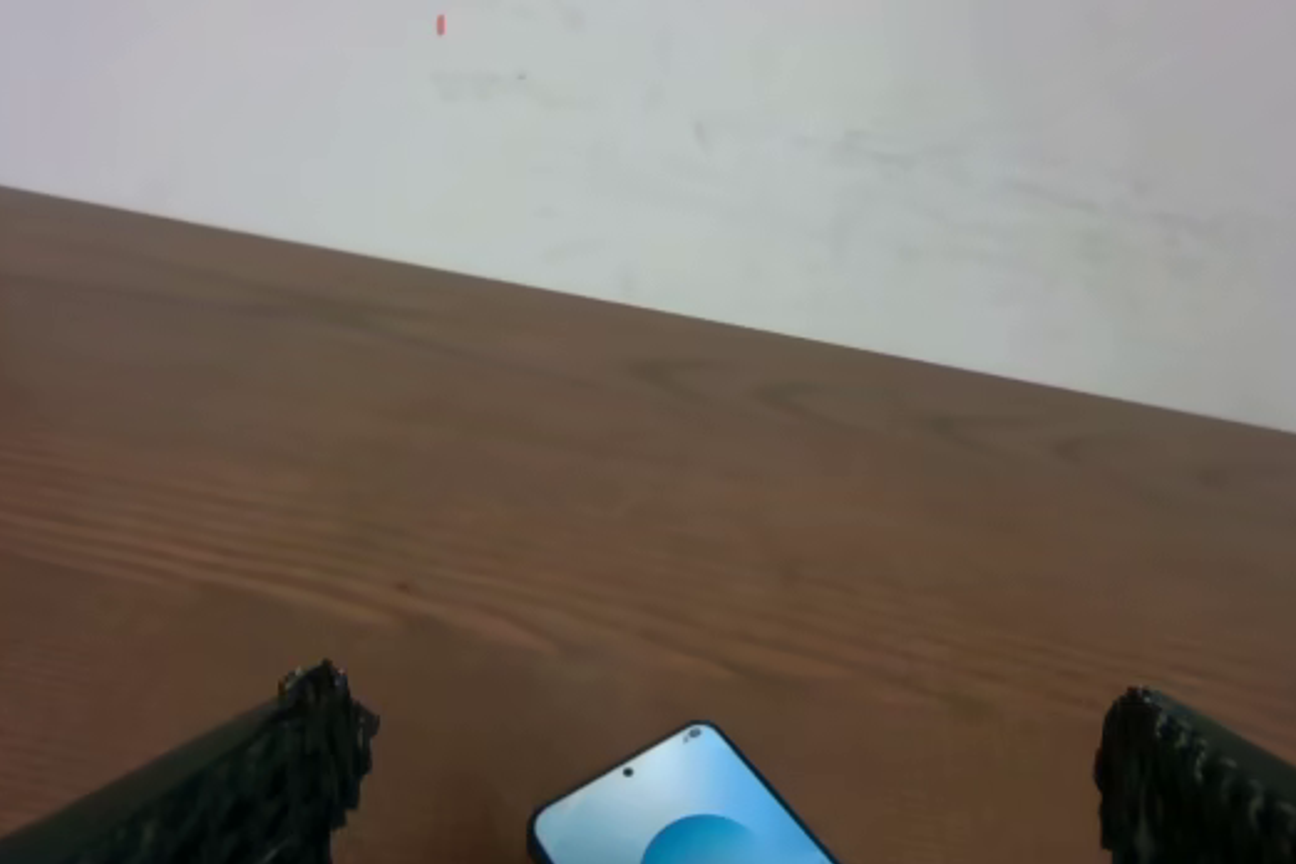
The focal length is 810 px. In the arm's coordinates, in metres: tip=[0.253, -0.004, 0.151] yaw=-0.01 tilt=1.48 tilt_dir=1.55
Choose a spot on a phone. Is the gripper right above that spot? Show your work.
Phone: at (679, 828)
Going straight down, the gripper lands: below the image
Offset right in the image ≈ 0.014 m
Offset up in the image ≈ 0.090 m
Image right, in the arm's axes = (cos(yaw), sin(yaw)) = (cos(-0.01), sin(-0.01)) = (1.000, -0.010)
Image up, in the arm's axes = (-sin(yaw), cos(yaw)) = (0.010, 1.000)
Move = offset right · image right + offset up · image up = 0.014 · (1.000, -0.010) + 0.090 · (0.010, 1.000) = (0.015, 0.090) m
Goal = tip + move = (0.253, -0.004) + (0.015, 0.090) = (0.268, 0.086) m
Length of the move = √(0.015² + 0.090²) = 0.091 m
Lined up (within 0.02 m)? 0.091 ≥ 0.02, so no
